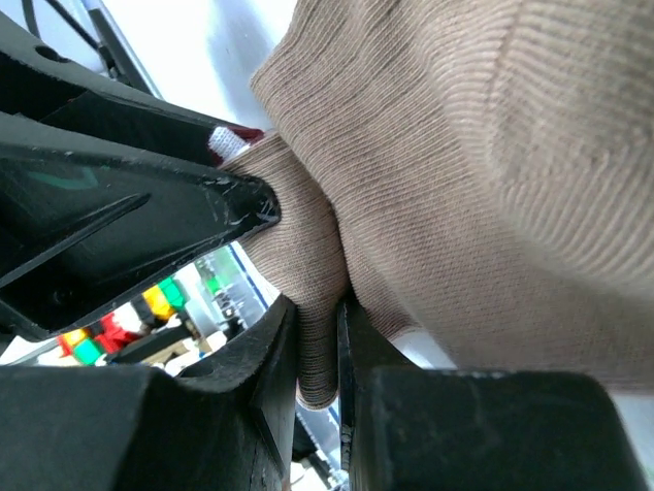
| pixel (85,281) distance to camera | 0.132 m. |
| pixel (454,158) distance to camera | 0.074 m. |
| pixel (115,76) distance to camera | 0.391 m. |
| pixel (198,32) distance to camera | 0.165 m. |
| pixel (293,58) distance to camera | 0.095 m. |
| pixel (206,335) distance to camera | 0.980 m. |
